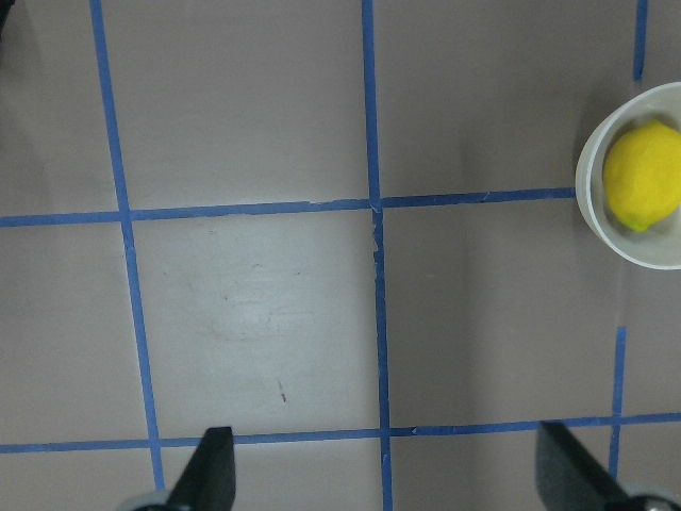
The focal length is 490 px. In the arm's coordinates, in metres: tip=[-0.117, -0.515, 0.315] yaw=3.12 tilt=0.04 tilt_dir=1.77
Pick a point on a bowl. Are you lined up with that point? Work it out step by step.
Bowl: pixel (655, 247)
Where the gripper would land: (356, 268)
Error right in the image ≈ 0.270 m
Error up in the image ≈ 0.020 m
Image right, in the arm's axes = (cos(yaw), sin(yaw)) = (cos(3.12), sin(3.12)) = (-1.000, 0.022)
Image up, in the arm's axes = (-sin(yaw), cos(yaw)) = (-0.022, -1.000)
Move = error right × image right + error up × image up = 0.270 × (-1.000, 0.022) + 0.020 × (-0.022, -1.000) = (-0.270, -0.014) m
Target = tip + move = (-0.117, -0.515) + (-0.270, -0.014) = (-0.387, -0.529) m
Distance to move = √((-0.270)² + (-0.014)²) = 0.270 m
Lined up (within 0.02 m)? 0.270 ≥ 0.02, so no
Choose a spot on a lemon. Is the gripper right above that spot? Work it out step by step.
Lemon: pixel (642, 170)
Where the gripper would land: (356, 268)
Error right in the image ≈ 0.238 m
Error up in the image ≈ 0.087 m
Image right, in the arm's axes = (cos(yaw), sin(yaw)) = (cos(3.12), sin(3.12)) = (-1.000, 0.022)
Image up, in the arm's axes = (-sin(yaw), cos(yaw)) = (-0.022, -1.000)
Move = error right × image right + error up × image up = 0.238 × (-1.000, 0.022) + 0.087 × (-0.022, -1.000) = (-0.240, -0.082) m
Target = tip + move = (-0.117, -0.515) + (-0.240, -0.082) = (-0.357, -0.597) m
Distance to move = √((-0.240)² + (-0.082)²) = 0.254 m
Lined up (within 0.02 m)? 0.254 ≥ 0.02, so no
